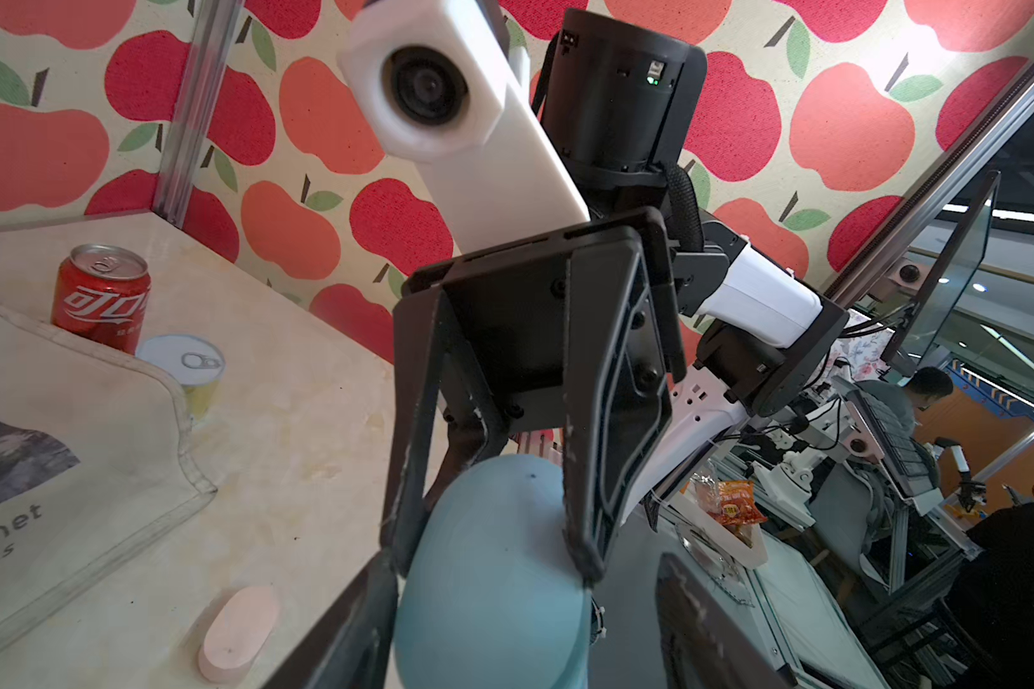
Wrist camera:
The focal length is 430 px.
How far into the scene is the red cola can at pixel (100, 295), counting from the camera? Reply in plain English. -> Estimated at 39.6 cm.
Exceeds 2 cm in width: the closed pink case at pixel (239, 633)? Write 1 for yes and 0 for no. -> 1
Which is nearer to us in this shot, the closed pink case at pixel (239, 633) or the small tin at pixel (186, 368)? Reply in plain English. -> That's the closed pink case.
